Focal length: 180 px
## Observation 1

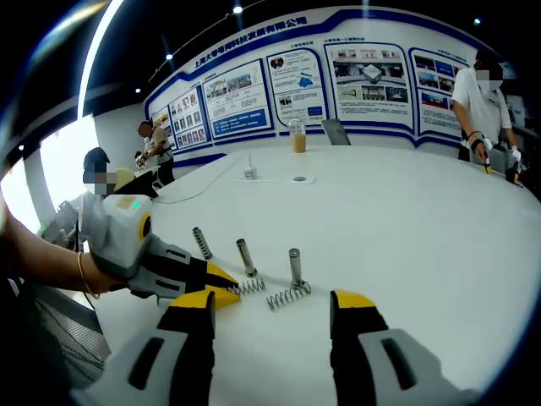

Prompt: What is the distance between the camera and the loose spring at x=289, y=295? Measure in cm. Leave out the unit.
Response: 19.6

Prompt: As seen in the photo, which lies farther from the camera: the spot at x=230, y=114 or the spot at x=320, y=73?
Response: spot at x=230, y=114

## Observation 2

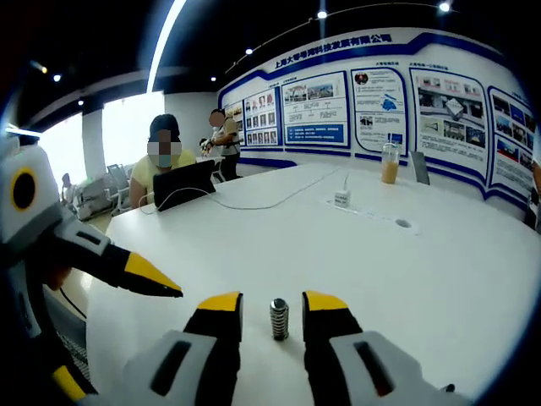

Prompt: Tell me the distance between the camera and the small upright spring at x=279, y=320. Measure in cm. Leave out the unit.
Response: 12.5

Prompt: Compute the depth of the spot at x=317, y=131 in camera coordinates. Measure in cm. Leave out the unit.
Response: 231.7

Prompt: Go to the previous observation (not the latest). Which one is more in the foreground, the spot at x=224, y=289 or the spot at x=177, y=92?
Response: spot at x=224, y=289

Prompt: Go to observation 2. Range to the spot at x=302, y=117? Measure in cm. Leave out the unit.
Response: 240.7

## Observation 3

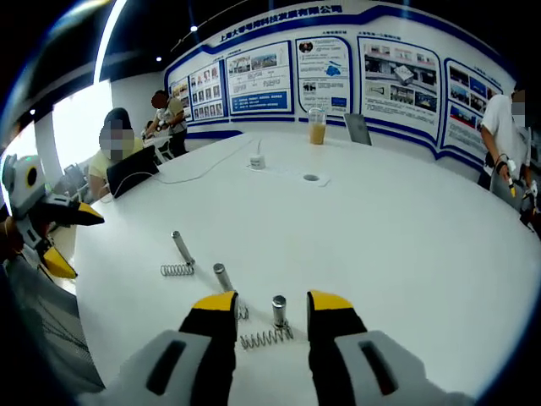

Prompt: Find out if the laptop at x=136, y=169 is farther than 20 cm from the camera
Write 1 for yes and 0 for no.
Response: 1

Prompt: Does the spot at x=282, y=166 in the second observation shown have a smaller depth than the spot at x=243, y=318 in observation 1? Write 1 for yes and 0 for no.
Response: 0

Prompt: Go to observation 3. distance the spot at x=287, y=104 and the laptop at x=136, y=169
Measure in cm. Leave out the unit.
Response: 209.3

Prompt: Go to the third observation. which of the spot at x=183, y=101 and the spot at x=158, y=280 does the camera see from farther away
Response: spot at x=183, y=101

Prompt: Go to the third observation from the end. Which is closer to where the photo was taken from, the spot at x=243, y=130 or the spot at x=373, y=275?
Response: spot at x=373, y=275

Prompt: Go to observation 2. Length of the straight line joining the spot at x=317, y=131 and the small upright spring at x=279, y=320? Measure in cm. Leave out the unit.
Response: 257.4

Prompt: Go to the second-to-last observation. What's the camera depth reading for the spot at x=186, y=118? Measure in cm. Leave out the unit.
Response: 373.9

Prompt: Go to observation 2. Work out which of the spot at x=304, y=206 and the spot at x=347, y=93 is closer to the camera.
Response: spot at x=304, y=206

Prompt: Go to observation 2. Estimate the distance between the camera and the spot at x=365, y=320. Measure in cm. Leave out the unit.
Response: 14.7

